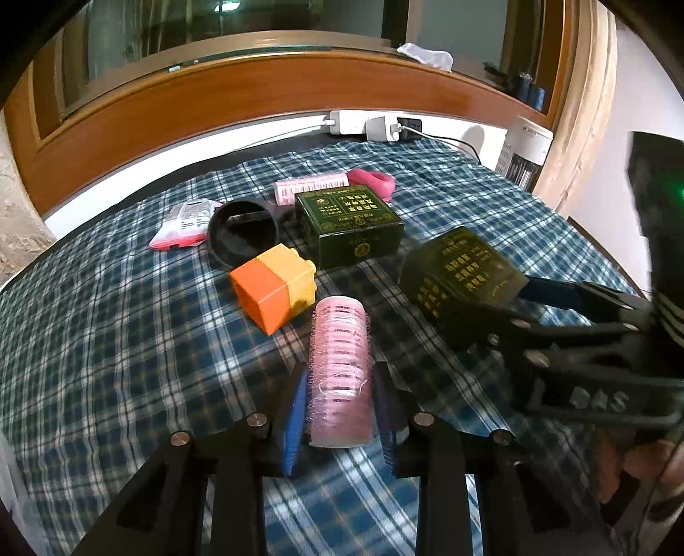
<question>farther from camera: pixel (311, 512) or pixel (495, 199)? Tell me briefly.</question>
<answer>Pixel (495, 199), I'd say.</answer>
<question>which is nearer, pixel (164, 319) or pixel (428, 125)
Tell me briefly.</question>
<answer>Pixel (164, 319).</answer>
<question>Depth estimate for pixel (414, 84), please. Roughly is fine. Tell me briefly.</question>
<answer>38 cm or so.</answer>
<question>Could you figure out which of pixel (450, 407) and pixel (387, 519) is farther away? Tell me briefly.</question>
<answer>Pixel (450, 407), I'd say.</answer>
